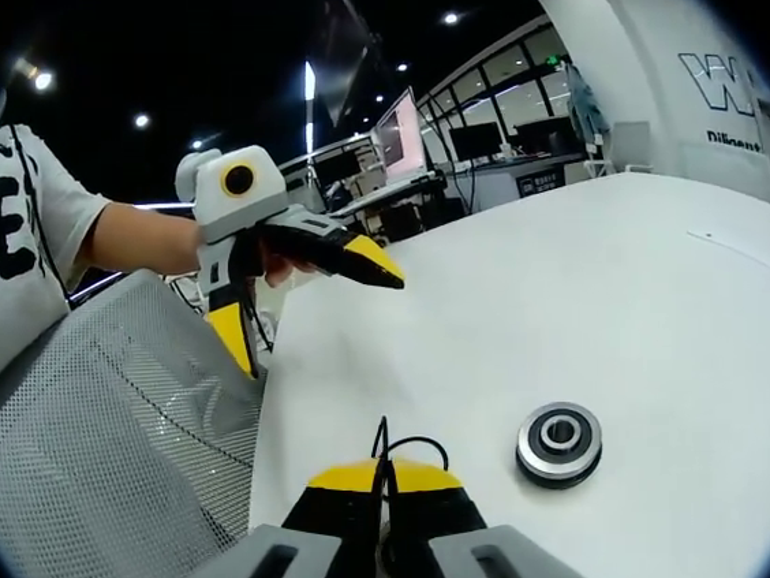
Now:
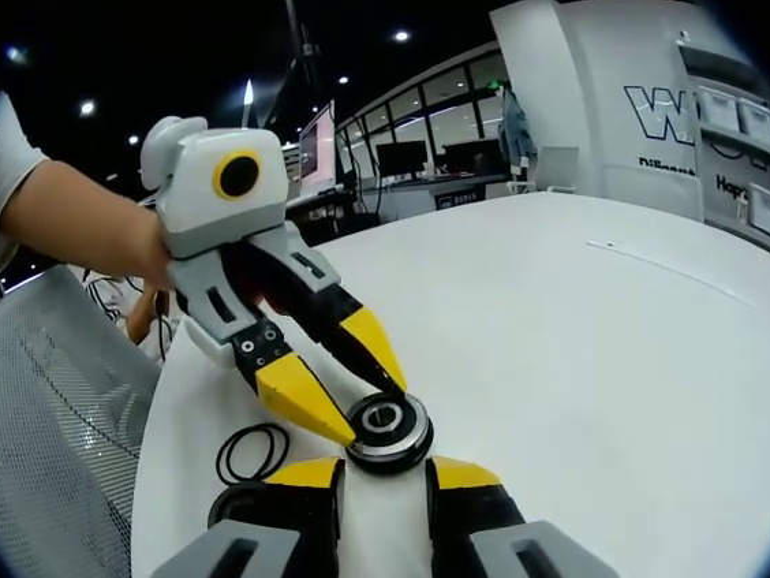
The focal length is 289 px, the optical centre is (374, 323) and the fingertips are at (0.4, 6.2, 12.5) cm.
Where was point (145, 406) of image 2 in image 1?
[231, 397]
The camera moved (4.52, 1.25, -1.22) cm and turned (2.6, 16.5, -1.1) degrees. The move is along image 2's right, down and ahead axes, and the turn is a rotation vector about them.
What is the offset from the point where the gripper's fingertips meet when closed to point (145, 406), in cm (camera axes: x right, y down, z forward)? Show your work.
Same point in image 1: (231, 397)
Lens distortion: too large to triangulate
Depth by eye ≈ 21.5 cm
Right of the camera ≈ -23.1 cm
Down from the camera ≈ 8.4 cm
Offset = (right, down, depth) - fingertips = (-23.1, 8.4, 21.5) - (0.4, 6.2, 12.5) = (-23.5, 2.2, 9.0) cm
Would closing now pinch that exact spot? no
